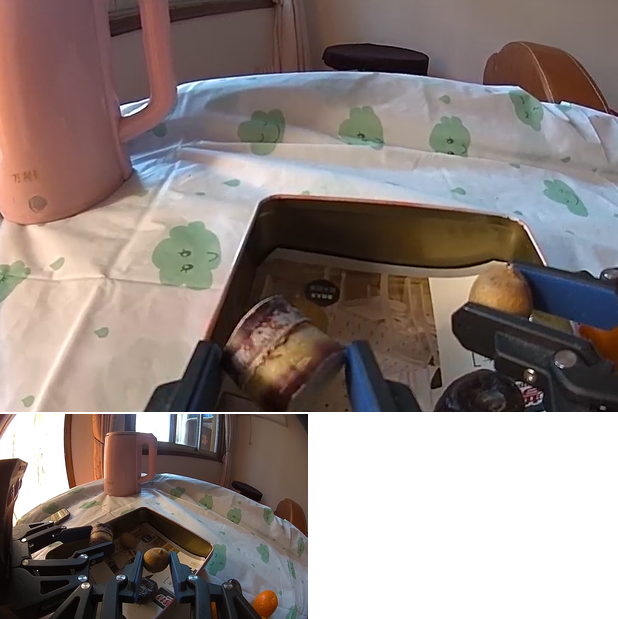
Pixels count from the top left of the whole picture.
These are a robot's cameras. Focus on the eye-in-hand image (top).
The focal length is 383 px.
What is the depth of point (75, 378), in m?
0.162
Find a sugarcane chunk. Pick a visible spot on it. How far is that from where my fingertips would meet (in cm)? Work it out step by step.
Where the fingertips would meet: at (281, 354), depth ~ 13.1 cm
Sugarcane chunk: at (278, 365), depth ~ 10.6 cm
Forward = object depth - fingertip depth = 10.6 - 13.1 = -2.5 cm
Right of the fingertips ~ -0.1 cm
Down from the fingertips ~ -0.3 cm
Straight-line distance = sqrt(forward**2 + right**2 + down**2) = sqrt((-2.5)**2 + (-0.1)**2 + (-0.3)**2) = 2.5 cm
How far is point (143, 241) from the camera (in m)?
0.247
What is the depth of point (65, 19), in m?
0.213
